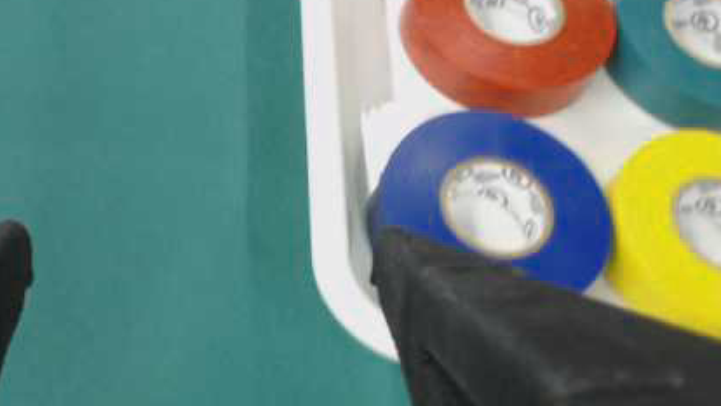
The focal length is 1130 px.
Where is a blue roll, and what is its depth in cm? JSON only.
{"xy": [491, 201], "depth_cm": 36.7}
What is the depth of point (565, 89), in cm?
39.1
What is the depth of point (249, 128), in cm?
38.6
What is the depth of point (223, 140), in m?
0.382
